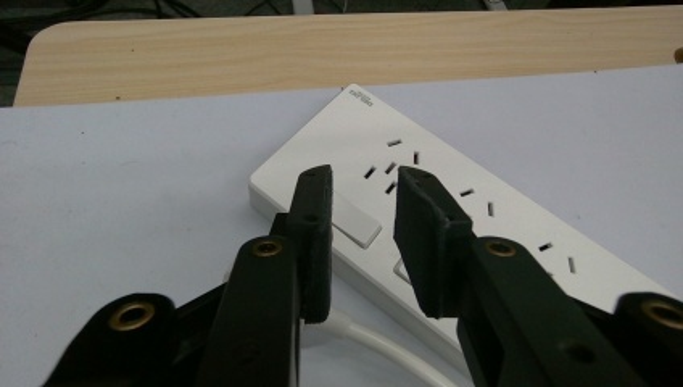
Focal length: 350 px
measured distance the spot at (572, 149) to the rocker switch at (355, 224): 16.7 cm
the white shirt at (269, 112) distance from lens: no white shirt in this image
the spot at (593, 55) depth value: 30.9 cm
